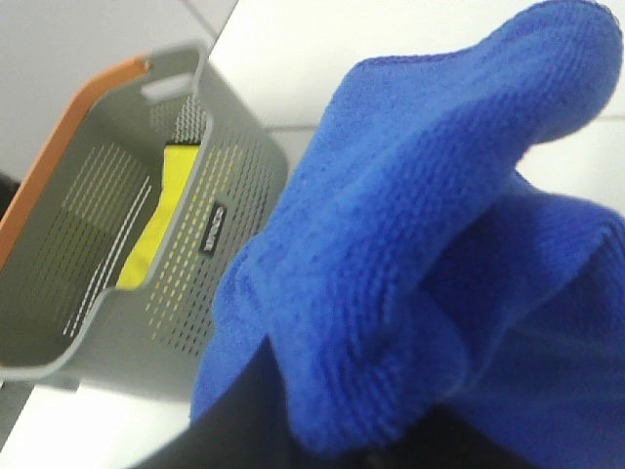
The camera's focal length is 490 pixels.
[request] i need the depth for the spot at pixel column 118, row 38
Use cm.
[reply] approximately 71.6 cm
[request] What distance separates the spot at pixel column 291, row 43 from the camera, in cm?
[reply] approximately 66.5 cm
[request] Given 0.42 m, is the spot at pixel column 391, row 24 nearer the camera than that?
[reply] no
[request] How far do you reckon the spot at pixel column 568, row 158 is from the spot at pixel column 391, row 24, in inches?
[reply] approximately 11.2 in
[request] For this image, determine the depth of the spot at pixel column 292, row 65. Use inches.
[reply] approximately 25.2 in
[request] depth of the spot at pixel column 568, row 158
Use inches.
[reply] approximately 15.6 in
